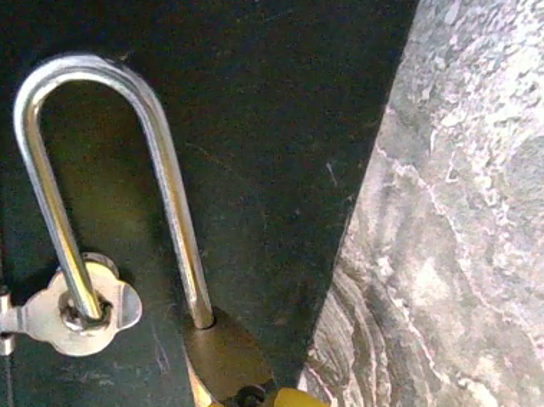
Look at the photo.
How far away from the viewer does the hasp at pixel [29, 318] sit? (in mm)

~103 millimeters

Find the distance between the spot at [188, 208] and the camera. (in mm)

~104 millimeters

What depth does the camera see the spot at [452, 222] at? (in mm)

~94 millimeters

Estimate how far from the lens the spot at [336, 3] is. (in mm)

~91 millimeters

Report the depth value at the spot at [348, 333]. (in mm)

~126 millimeters

